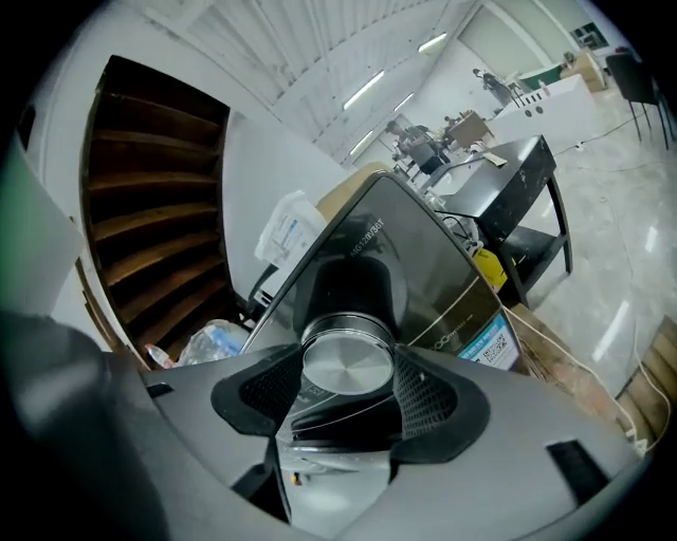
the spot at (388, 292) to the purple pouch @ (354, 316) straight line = no purple pouch in this image
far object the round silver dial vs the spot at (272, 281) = the spot at (272, 281)
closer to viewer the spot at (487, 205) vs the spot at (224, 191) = the spot at (487, 205)
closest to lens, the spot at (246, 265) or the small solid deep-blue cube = not in the image
